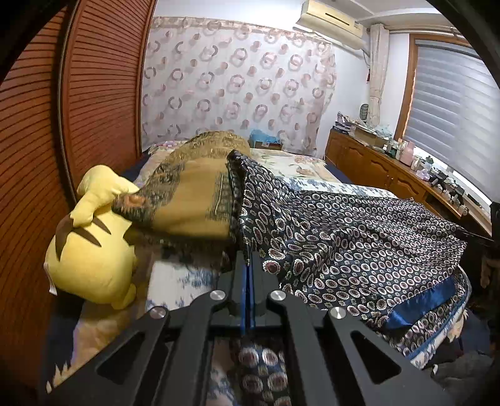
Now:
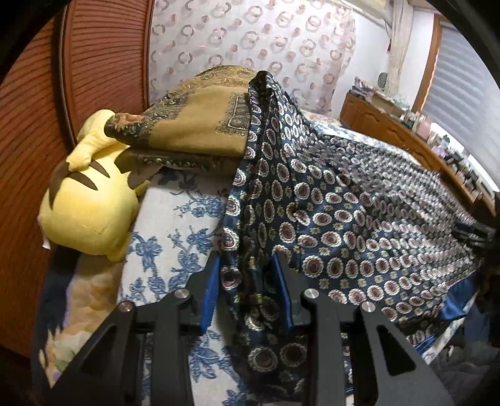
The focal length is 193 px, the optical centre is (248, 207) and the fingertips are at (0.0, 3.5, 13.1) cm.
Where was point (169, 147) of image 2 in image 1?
[169, 232]
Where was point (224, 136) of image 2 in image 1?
[213, 223]
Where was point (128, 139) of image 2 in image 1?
[133, 221]
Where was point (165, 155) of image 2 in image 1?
[167, 237]
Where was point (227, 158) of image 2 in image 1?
[216, 242]
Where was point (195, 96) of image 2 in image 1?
[185, 174]
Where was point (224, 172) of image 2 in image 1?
[214, 251]
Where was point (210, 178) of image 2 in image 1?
[204, 253]
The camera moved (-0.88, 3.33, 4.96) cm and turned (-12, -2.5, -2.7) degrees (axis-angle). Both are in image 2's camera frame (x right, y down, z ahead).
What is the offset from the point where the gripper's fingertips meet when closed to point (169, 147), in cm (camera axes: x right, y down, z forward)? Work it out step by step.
Same point in image 1: (169, 232)
Lens distortion: too large to triangulate
Depth by eye ≈ 15.1 cm
Right of the camera ≈ -6.8 cm
Down from the camera ≈ -5.2 cm
Offset = (right, down, depth) − fingertips = (-6.8, -5.2, 15.1) − (0.0, 3.5, 13.1) = (-6.8, -8.7, 2.0) cm
Between the fingers? no
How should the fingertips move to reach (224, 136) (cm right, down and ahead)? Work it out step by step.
Same point in image 1: (213, 223)
Lens distortion: too large to triangulate
Depth by eye ≈ 15.5 cm
Right of the camera ≈ -2.0 cm
Down from the camera ≈ -6.0 cm
Offset = (right, down, depth) − fingertips = (-2.0, -6.0, 15.5) − (0.0, 3.5, 13.1) = (-2.0, -9.5, 2.4) cm
Between the fingers? no
